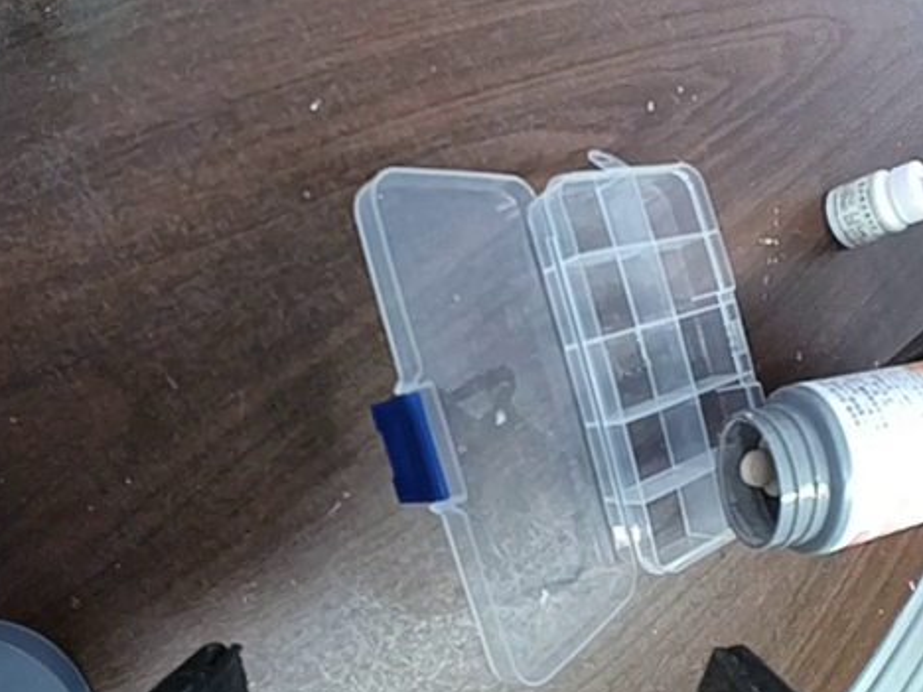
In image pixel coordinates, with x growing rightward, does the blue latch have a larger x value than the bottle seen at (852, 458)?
no
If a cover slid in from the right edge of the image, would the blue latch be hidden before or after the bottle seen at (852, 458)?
after
